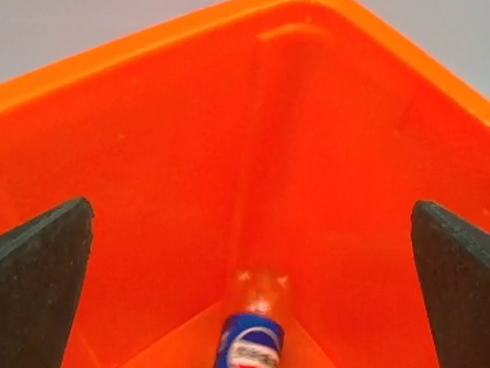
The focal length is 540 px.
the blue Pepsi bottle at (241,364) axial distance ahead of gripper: 7cm
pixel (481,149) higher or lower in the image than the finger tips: higher
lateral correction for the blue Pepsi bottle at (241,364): left
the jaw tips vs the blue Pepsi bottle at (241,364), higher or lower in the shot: higher
